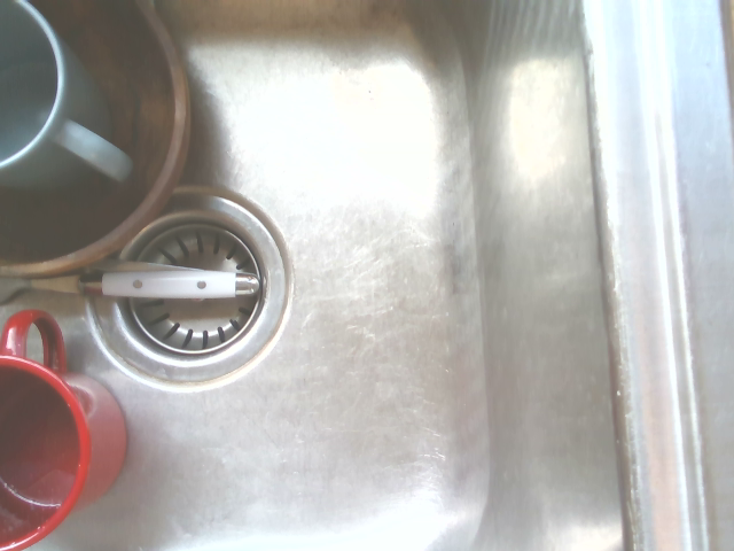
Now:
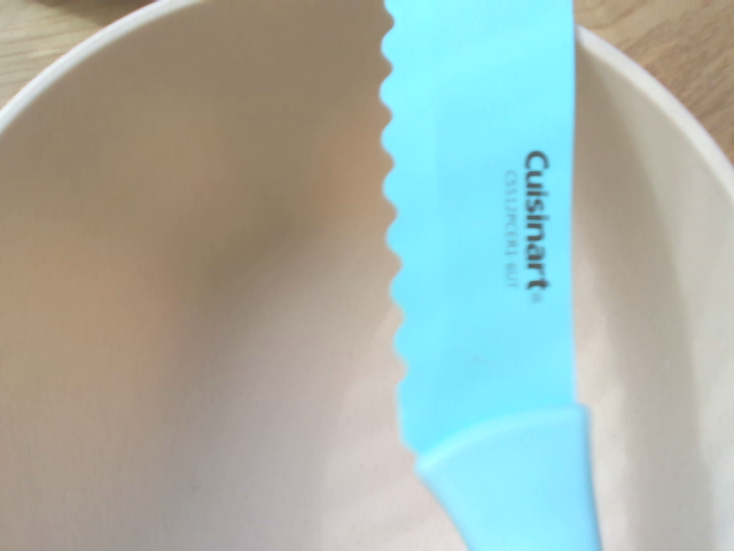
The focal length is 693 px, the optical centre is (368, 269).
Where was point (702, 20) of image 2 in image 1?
out of view
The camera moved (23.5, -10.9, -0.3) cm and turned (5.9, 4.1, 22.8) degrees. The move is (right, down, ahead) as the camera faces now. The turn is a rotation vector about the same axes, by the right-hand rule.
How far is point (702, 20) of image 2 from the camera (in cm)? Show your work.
Same point in image 1: out of view, so can't triangulate
Depth: about 28.0 cm
